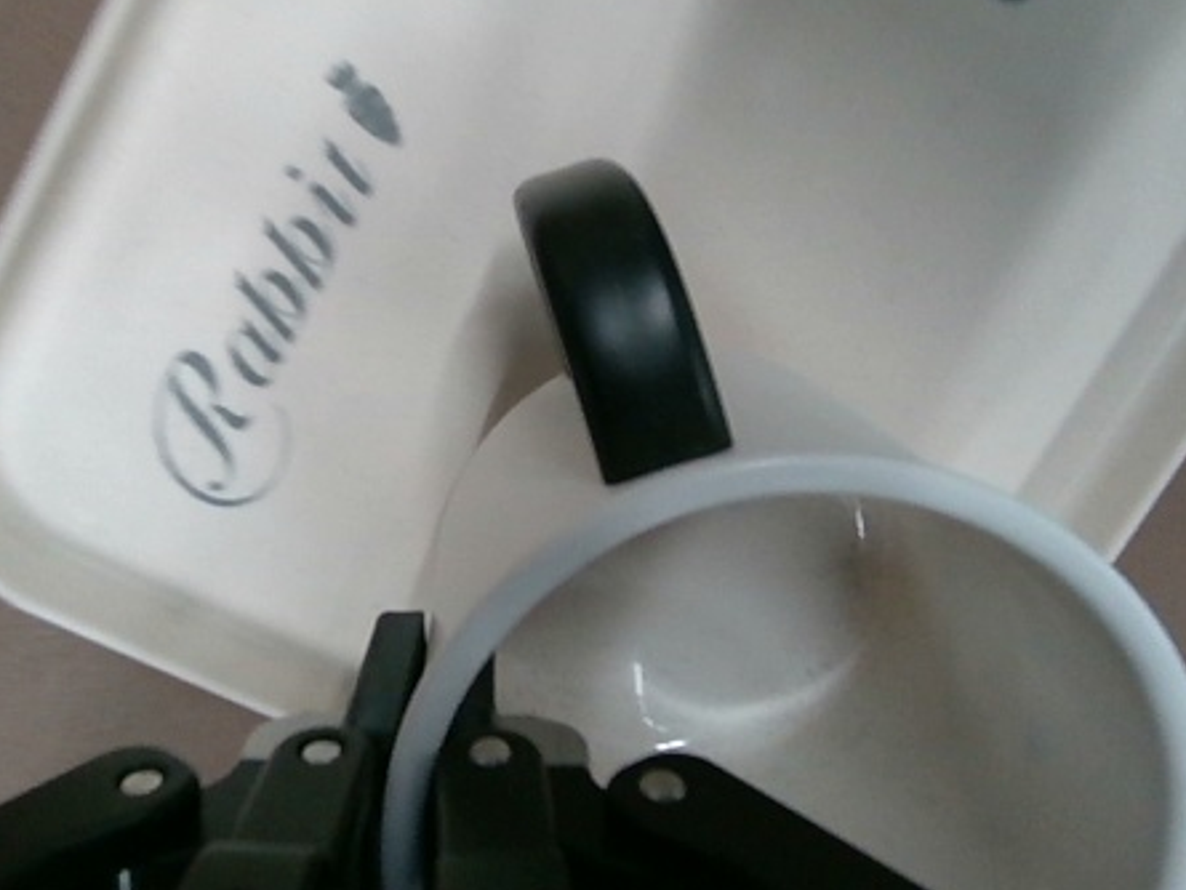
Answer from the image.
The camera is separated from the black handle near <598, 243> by 0.123 metres.
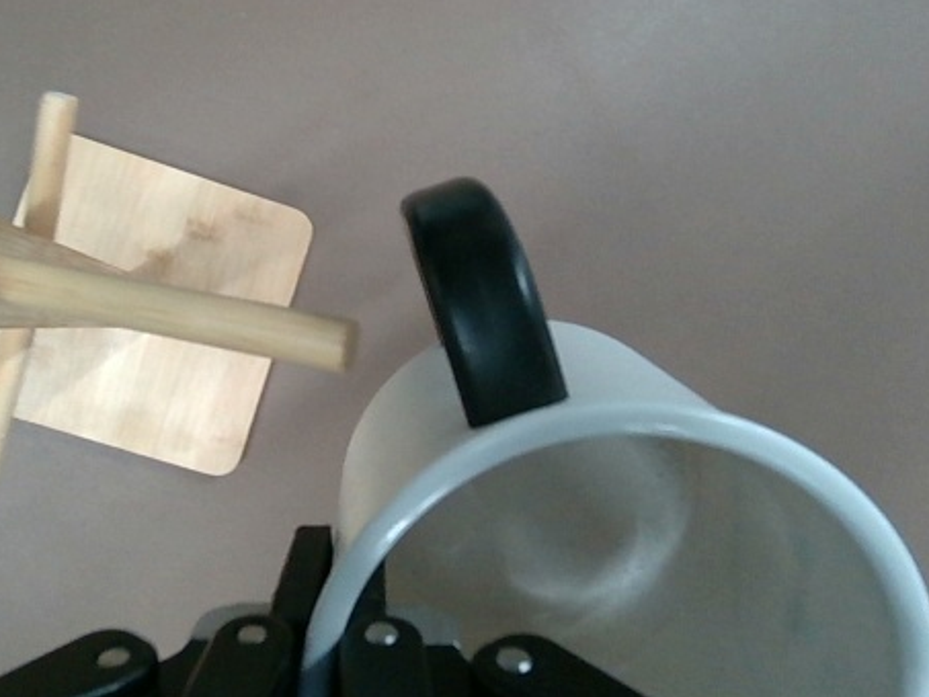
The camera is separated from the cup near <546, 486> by 0.201 metres.
